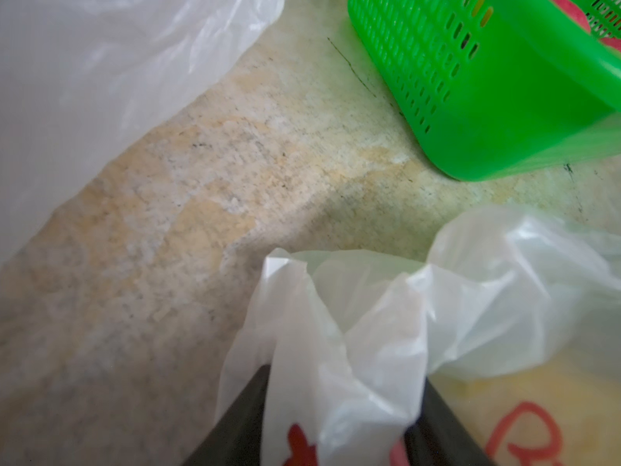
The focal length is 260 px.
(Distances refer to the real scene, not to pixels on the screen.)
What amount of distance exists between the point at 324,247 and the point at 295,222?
18mm

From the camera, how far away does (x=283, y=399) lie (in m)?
0.072

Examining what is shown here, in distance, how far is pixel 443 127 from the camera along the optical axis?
15.2cm

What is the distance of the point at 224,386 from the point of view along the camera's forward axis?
99 millimetres

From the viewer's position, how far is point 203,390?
0.097 m

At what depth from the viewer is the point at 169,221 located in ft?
0.385

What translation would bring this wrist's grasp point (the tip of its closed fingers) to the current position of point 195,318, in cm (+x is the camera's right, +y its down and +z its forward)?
(-5.3, -1.9, 1.0)

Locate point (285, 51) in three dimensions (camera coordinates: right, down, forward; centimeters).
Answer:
(-1.6, -12.0, 18.6)

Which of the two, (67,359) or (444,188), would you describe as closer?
(67,359)

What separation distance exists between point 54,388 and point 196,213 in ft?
0.224

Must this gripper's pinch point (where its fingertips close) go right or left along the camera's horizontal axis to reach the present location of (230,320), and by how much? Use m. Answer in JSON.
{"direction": "left", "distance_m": 0.041}

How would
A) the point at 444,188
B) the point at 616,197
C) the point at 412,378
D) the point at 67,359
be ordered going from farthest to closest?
1. the point at 616,197
2. the point at 444,188
3. the point at 67,359
4. the point at 412,378

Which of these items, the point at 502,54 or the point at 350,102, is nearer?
the point at 502,54

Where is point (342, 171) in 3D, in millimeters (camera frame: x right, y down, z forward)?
(20, -34, 154)

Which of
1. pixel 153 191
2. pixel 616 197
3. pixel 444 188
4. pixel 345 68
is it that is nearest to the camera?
pixel 153 191

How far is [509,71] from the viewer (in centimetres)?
10.6

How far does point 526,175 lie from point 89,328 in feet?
0.961

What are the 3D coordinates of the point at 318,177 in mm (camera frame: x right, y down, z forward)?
(5, -29, 148)

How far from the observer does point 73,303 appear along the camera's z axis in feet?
0.324

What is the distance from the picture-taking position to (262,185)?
0.136 m

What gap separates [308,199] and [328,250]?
28 millimetres

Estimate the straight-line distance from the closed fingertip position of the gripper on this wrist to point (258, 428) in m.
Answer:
0.031

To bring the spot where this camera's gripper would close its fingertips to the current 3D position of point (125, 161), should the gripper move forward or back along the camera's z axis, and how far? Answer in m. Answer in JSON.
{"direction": "forward", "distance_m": 0.027}

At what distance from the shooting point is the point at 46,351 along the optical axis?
9.2cm

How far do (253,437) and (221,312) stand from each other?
46 millimetres

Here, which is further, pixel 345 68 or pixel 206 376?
pixel 345 68

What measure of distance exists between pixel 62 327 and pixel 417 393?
0.114 m
